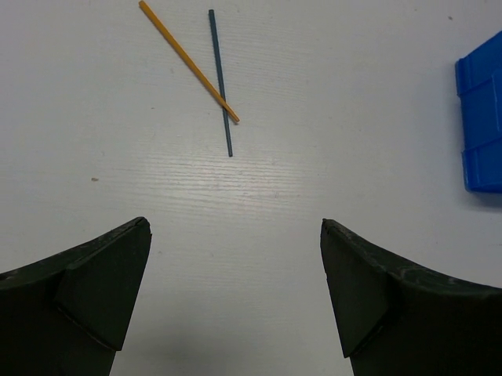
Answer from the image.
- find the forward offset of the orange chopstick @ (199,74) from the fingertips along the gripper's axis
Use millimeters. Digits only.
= 253
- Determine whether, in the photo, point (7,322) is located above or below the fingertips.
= Below
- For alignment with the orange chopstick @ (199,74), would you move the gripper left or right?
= left
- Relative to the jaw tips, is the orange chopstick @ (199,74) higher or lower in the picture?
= Higher
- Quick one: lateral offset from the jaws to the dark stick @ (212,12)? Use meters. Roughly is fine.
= left: 0.04
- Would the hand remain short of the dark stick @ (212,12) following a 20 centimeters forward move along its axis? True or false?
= True
